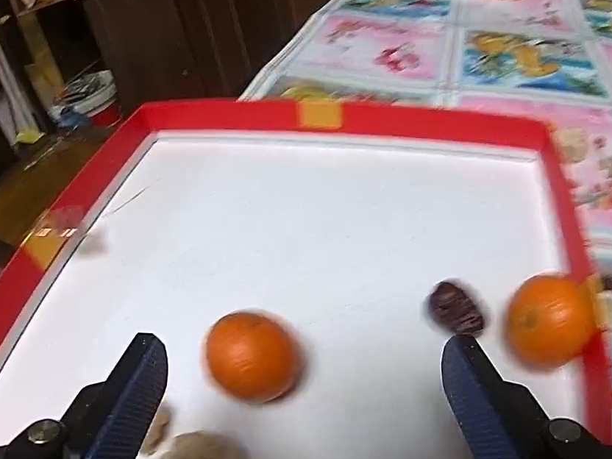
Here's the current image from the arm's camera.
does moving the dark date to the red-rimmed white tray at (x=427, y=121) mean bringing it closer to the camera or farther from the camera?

farther

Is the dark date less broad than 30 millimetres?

Yes.

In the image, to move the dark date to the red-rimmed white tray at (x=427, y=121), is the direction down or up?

up

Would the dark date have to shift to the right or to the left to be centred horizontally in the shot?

left

